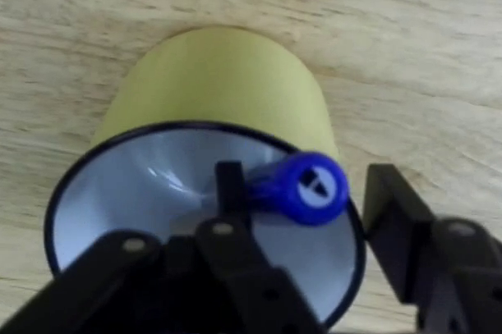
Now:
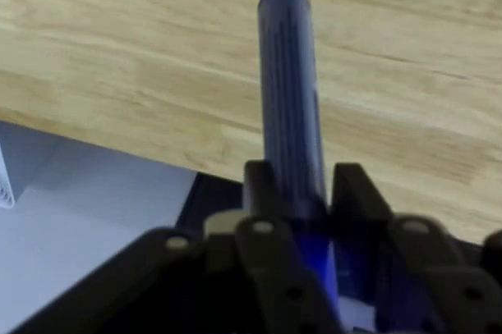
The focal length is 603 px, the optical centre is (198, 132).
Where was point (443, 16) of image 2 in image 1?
[27, 225]
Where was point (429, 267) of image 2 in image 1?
on the gripper
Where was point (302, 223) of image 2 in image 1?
on the gripper
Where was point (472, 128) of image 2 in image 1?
out of view
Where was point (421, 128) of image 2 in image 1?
out of view
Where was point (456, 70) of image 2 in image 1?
hidden
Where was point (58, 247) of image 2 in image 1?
out of view
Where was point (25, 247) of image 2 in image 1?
out of view
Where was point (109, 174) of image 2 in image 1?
out of view
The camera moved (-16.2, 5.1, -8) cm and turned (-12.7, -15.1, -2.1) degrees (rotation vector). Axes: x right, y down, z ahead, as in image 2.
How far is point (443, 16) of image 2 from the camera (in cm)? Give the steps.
Match in image 1: (27, 225)
Lens distortion: small
With the camera's turn undone = (27, 225) rotated by (12.7, 15.1, 2.1) degrees = (191, 86)
Parallax in x = 191 - 443 = -252 px
Pixels from centre = 191 - 198 = -7 px
Depth = (focal length * move right - pixels from centre * move ahead) / parallax = (603 * (-16.2) - (-7) * (-8)) / (-252) = (-9768.6 - 56) / (-252) = -9824.6 / (-252) = 39.0 cm
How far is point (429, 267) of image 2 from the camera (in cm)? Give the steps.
Match in image 1: it moves with the camera, so can't triangulate
Depth ≈ 10.7 cm
